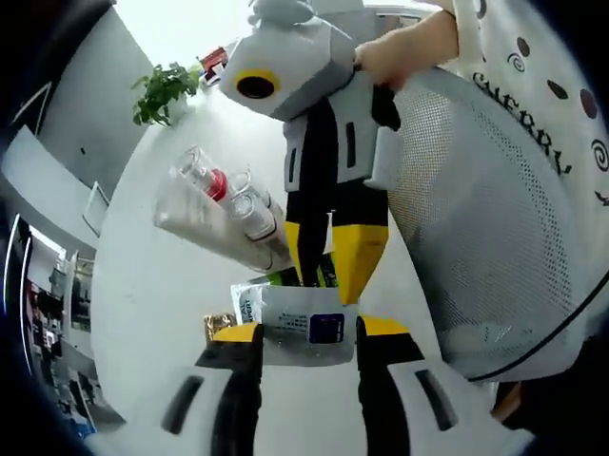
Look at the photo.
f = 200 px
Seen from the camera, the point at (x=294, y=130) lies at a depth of 142 mm.
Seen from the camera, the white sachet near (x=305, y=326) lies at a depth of 119 mm.
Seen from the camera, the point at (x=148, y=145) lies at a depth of 766 mm.
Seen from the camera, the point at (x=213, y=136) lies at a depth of 487 mm.
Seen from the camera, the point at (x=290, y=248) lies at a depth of 145 mm.
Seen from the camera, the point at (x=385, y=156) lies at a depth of 85 mm.
